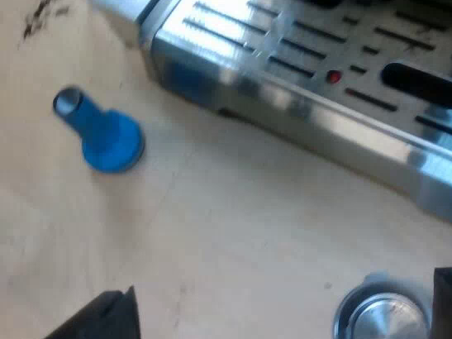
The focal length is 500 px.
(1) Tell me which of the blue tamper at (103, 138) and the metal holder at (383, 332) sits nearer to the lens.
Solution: the metal holder
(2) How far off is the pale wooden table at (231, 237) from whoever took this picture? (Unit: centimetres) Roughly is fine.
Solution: 37 cm
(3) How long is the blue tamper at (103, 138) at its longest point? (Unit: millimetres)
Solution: 74 mm
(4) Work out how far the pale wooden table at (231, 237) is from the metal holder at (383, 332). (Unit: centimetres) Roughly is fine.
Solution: 13 cm
